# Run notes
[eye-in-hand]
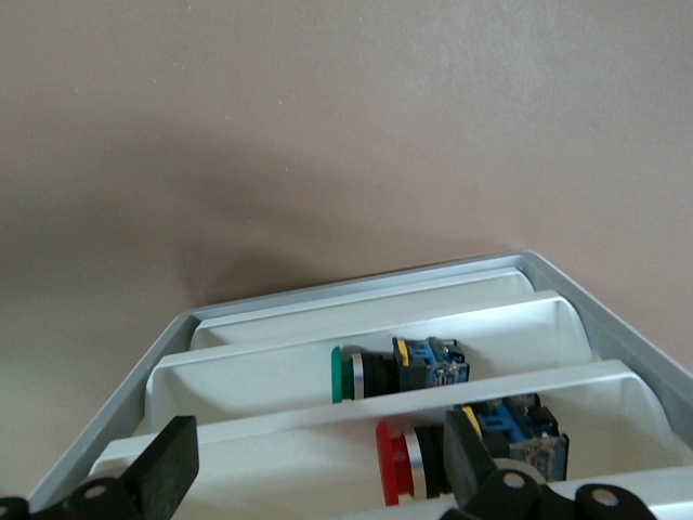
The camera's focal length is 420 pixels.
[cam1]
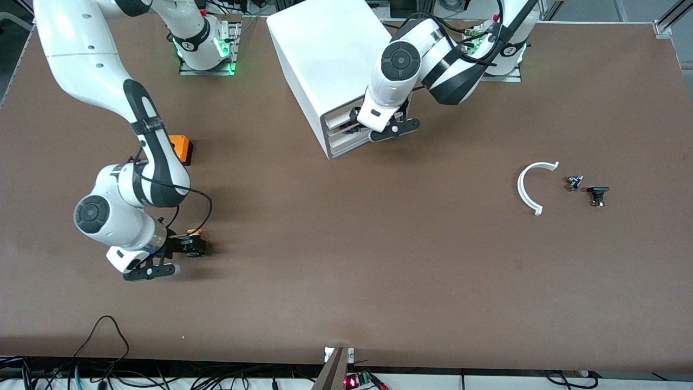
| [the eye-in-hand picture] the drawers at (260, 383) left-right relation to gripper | left |
